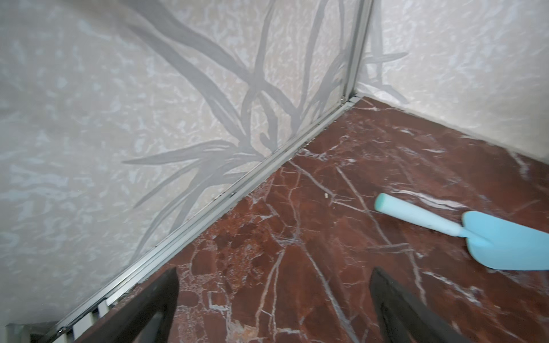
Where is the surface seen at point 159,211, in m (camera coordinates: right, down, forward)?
(-0.186, 0.063, 0.315)

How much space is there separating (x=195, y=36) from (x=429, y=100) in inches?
18.82

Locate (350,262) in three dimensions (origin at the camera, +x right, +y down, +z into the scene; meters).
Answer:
(0.101, 0.112, 0.251)

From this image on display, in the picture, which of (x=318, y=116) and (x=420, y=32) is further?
(x=318, y=116)

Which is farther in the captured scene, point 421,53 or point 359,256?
point 421,53

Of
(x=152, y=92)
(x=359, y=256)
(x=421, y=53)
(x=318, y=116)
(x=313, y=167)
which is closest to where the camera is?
(x=152, y=92)

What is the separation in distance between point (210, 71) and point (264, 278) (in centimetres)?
27.0

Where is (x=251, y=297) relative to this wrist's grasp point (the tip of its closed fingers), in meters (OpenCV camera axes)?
(-0.026, 0.094, 0.143)

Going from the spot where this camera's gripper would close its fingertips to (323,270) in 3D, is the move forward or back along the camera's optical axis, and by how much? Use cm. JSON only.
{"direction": "forward", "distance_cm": 15.4}

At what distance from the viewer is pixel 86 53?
7.09 inches

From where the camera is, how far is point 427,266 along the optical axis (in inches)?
9.47

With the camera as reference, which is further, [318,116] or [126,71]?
[318,116]

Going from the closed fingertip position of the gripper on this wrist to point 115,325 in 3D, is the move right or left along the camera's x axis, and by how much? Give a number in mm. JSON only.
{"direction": "left", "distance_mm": 50}

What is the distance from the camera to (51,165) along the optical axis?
0.657 ft

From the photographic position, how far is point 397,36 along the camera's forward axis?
405 mm

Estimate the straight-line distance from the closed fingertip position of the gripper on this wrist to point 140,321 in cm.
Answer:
5.3

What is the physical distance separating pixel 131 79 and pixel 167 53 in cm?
4.9

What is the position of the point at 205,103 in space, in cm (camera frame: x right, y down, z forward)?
(-10.0, -9.3, 28.2)

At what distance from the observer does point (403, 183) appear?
318mm

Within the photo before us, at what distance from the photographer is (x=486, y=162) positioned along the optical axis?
0.329m

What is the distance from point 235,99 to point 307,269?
0.261m

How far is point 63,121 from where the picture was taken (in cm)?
19.1

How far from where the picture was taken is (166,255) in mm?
286

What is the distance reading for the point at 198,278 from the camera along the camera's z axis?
255mm

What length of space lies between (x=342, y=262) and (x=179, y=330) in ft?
0.691

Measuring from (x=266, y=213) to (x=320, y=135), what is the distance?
0.201 m

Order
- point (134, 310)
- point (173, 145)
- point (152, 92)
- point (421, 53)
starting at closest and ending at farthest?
1. point (134, 310)
2. point (152, 92)
3. point (173, 145)
4. point (421, 53)
